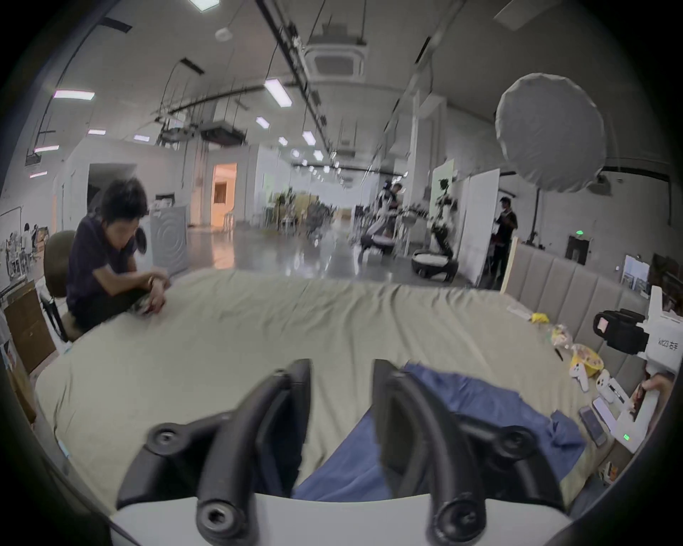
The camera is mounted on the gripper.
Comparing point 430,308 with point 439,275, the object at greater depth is point 439,275.
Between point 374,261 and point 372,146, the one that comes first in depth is point 374,261.
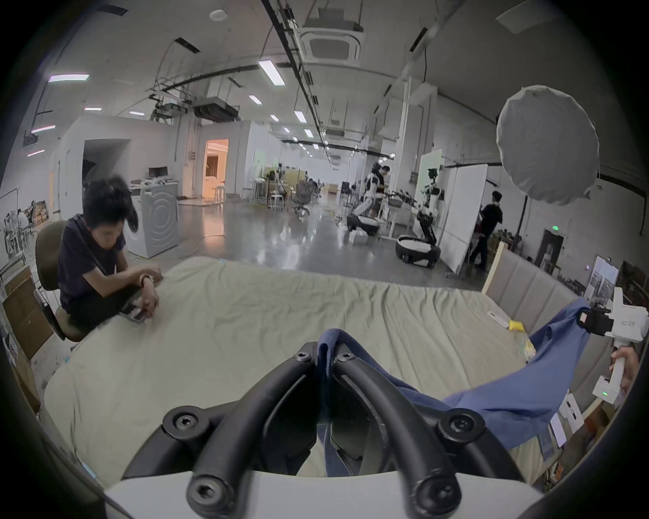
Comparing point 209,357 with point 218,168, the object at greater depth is point 218,168.
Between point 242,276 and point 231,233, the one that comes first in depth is point 242,276.
